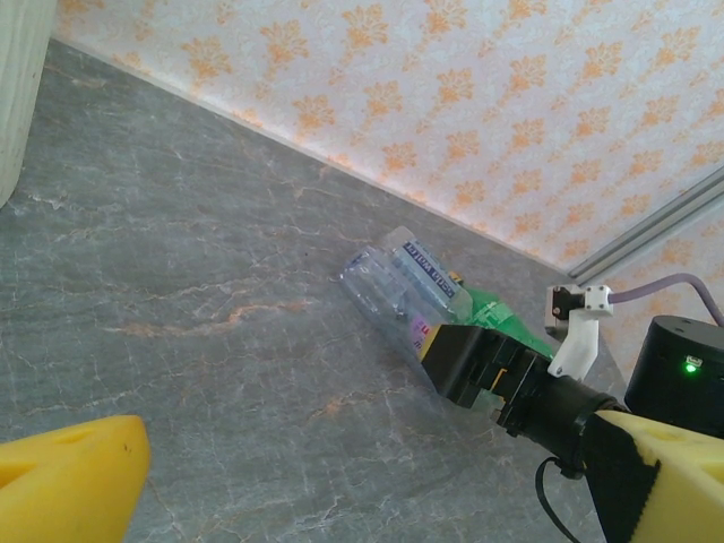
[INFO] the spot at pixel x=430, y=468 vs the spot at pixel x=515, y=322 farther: the spot at pixel x=515, y=322
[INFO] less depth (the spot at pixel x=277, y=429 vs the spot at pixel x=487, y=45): the spot at pixel x=277, y=429
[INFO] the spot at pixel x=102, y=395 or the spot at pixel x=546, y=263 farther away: the spot at pixel x=546, y=263
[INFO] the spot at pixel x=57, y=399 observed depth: 10.6 inches
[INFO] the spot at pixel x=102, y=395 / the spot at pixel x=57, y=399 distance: 1.0 inches
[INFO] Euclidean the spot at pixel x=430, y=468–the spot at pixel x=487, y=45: 19.2 inches
